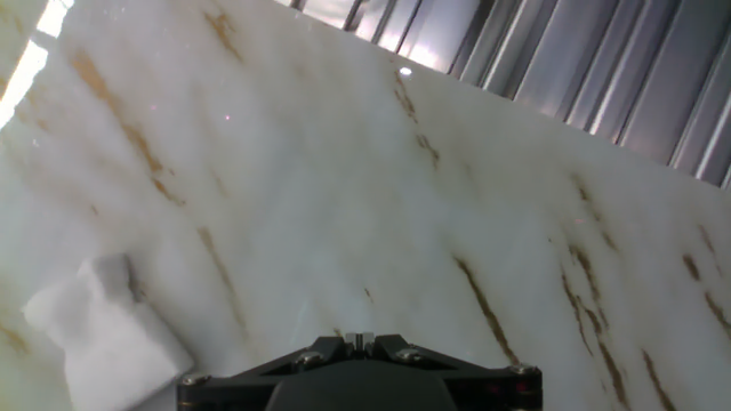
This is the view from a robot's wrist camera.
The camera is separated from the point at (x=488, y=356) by 35 cm.
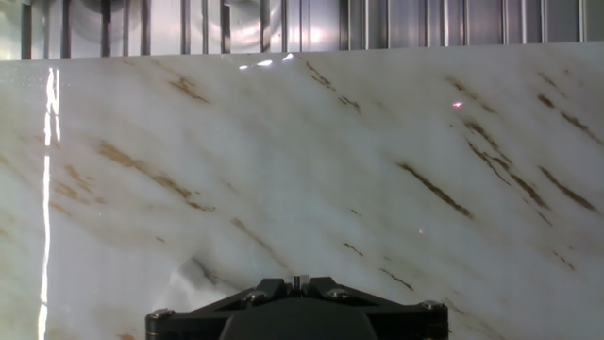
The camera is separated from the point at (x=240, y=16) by 43 cm.
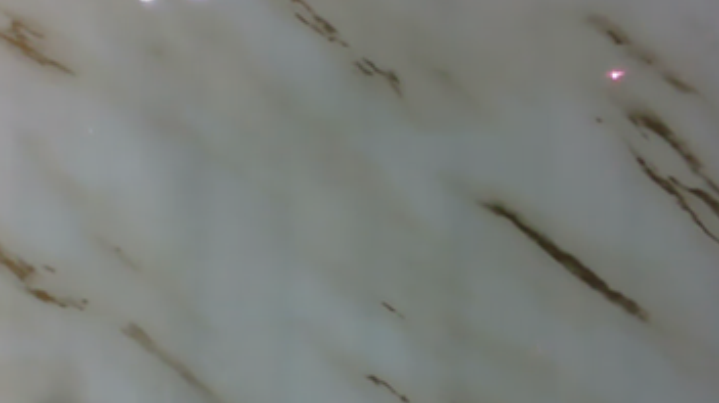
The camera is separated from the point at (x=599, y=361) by 44 cm.
